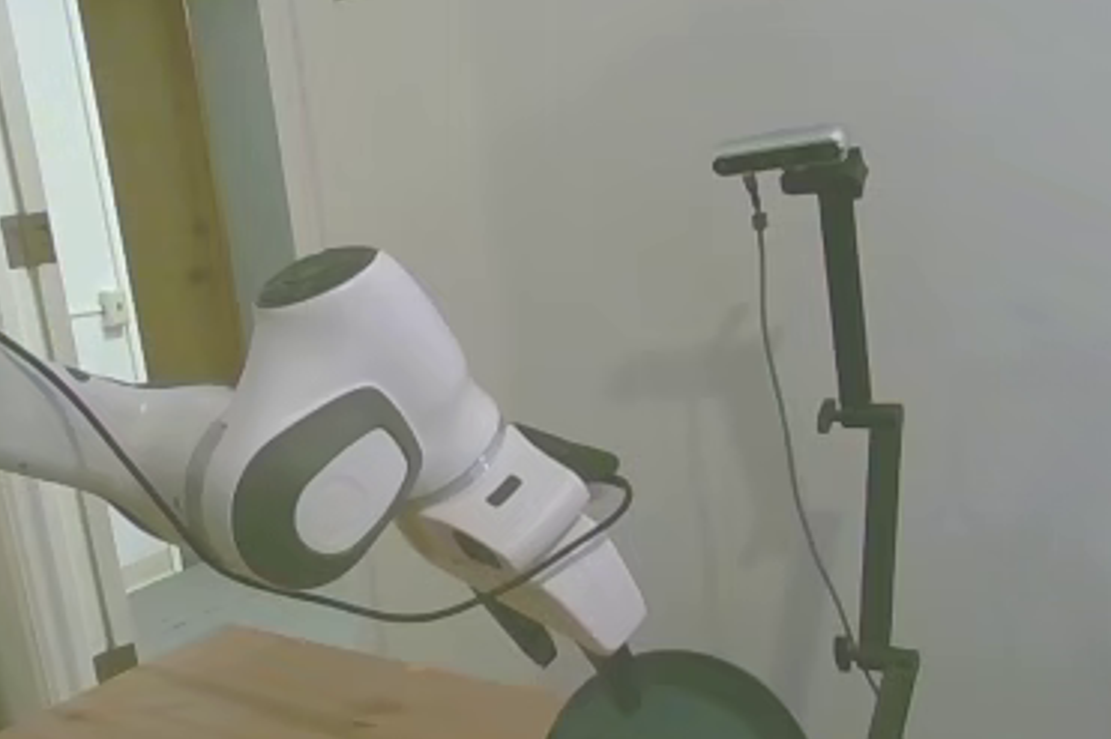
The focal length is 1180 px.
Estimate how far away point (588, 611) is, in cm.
63.1
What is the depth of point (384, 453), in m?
0.584
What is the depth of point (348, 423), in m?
0.571
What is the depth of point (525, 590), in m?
0.674
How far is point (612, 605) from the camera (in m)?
0.637
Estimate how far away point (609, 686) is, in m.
0.719
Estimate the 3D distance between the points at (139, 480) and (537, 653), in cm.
31.5
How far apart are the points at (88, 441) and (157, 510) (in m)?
0.051
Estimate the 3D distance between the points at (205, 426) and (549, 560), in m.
0.194
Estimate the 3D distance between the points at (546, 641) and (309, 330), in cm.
33.1
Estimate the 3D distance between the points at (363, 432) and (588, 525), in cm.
14.1
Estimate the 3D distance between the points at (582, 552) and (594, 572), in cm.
1.3
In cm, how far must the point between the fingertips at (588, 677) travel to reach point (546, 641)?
4.2
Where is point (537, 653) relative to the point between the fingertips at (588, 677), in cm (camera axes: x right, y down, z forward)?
-3.1, -1.2, 2.6
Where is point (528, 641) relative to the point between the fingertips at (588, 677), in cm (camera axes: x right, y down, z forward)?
-3.8, -2.2, 1.9
